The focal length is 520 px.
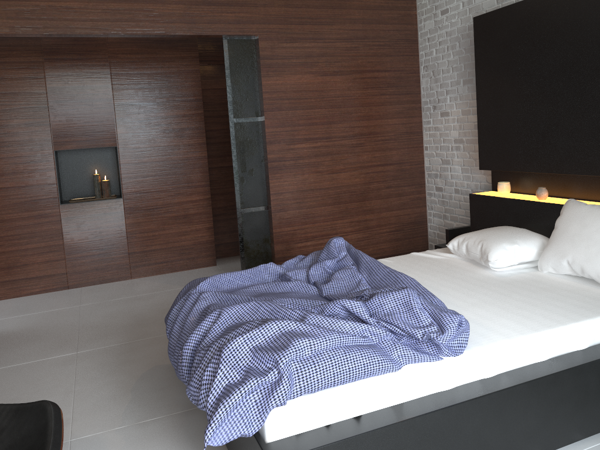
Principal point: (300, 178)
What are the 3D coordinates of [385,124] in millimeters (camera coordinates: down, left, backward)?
(-482, -757, -4597)

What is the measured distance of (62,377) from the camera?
9.74ft

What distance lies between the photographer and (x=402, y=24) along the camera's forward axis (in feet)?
15.1

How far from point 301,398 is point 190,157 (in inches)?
149

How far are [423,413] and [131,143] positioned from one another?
13.1 feet

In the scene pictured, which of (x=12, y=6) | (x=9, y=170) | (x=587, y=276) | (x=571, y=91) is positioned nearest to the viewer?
(x=587, y=276)

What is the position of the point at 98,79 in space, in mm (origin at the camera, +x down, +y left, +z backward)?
(-929, 1886, -4836)

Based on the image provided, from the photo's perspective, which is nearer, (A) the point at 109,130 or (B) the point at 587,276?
(B) the point at 587,276

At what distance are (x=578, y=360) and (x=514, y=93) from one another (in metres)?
1.94

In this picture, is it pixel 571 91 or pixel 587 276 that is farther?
pixel 571 91

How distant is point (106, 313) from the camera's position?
13.3 feet

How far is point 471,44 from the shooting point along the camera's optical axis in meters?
4.05

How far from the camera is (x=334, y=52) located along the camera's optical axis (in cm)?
438

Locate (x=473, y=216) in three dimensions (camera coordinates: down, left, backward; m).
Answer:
(0.28, -1.27, -3.78)

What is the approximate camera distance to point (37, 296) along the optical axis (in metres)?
4.67

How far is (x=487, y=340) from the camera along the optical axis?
2.02m

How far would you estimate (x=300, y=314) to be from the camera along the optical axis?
194 cm

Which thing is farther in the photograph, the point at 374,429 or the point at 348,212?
the point at 348,212

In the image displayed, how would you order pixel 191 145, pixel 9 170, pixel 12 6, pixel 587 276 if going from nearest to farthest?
pixel 587 276
pixel 12 6
pixel 9 170
pixel 191 145

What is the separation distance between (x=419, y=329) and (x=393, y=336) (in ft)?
0.33

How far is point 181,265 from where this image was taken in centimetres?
522

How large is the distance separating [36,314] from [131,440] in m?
2.34

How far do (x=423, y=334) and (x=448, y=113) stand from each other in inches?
113
